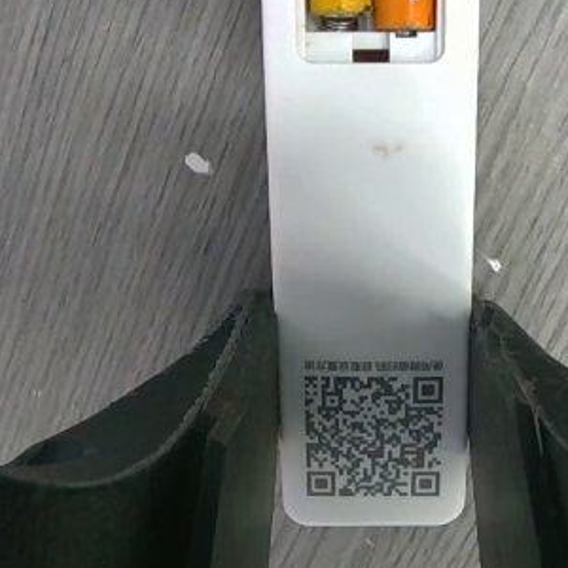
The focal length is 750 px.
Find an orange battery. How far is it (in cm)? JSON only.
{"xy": [396, 8], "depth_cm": 11.8}
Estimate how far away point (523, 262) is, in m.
0.150
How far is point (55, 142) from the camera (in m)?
0.143
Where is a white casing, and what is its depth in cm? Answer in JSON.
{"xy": [372, 141], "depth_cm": 12.3}
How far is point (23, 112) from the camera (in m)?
0.142
